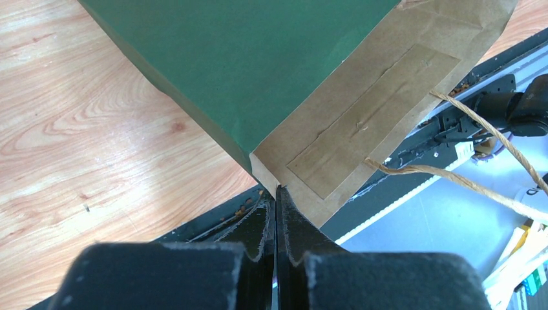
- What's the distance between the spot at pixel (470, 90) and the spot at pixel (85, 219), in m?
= 0.639
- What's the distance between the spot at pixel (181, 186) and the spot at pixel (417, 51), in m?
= 0.297
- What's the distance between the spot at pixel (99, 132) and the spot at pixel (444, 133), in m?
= 0.536
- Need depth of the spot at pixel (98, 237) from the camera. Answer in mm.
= 331
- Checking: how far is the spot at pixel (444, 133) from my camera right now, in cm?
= 50.2
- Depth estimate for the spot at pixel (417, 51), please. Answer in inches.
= 8.8
